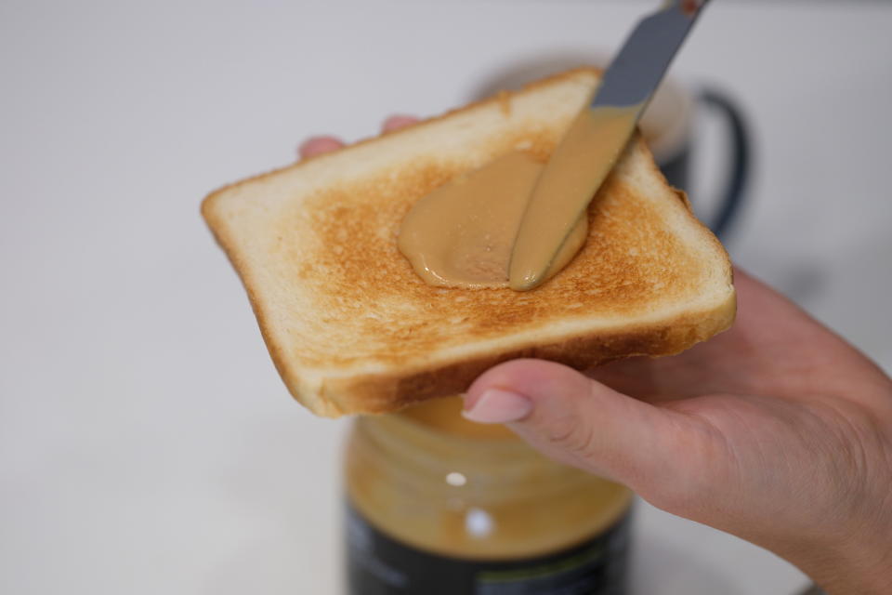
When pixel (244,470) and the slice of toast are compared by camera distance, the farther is pixel (244,470).
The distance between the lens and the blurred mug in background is 52 cm.
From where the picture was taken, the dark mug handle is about 59 cm away.
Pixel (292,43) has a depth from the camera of 72 cm.
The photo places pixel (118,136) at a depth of 66 cm.
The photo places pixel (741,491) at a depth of 36 cm.
